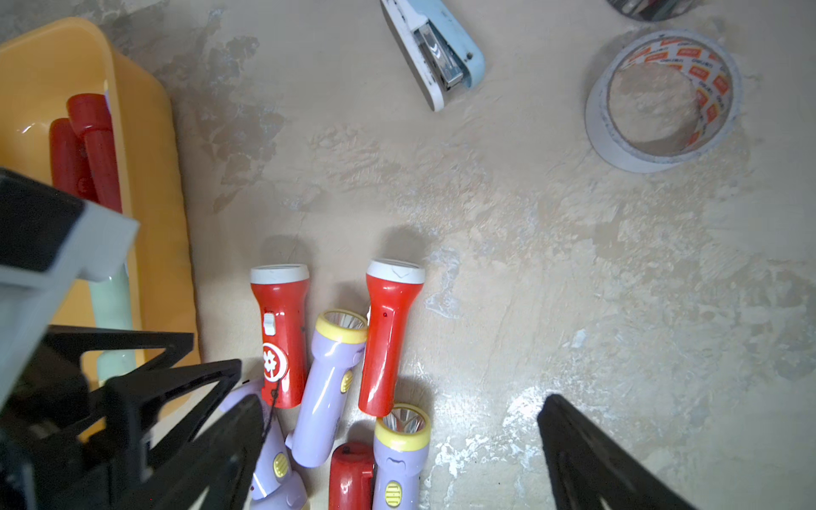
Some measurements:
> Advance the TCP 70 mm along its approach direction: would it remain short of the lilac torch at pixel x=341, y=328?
yes
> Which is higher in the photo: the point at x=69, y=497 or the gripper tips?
In the photo, the gripper tips appear higher than the point at x=69, y=497.
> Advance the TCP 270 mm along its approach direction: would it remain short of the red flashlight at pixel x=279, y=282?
no
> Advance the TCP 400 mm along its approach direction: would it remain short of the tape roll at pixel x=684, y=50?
no
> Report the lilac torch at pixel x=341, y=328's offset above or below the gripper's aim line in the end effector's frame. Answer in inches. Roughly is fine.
The up/down offset of the lilac torch at pixel x=341, y=328 from the tool axis, in the end effector's frame, is 3 in down.
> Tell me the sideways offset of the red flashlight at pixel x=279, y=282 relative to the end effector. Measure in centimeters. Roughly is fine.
The lateral move that lines the hand up with the red flashlight at pixel x=279, y=282 is 11 cm to the left.
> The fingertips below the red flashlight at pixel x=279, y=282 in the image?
Yes.
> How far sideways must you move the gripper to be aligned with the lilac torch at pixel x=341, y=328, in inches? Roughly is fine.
The side offset from the fingertips to the lilac torch at pixel x=341, y=328 works out to 2 in to the left.
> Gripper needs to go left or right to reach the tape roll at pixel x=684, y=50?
For alignment with the tape roll at pixel x=684, y=50, the direction of travel is right.
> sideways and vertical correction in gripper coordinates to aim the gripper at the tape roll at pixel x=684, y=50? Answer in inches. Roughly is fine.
In the tool frame, pointing the fingers straight at the tape roll at pixel x=684, y=50 calls for a shift of 8 in to the right and 5 in up.
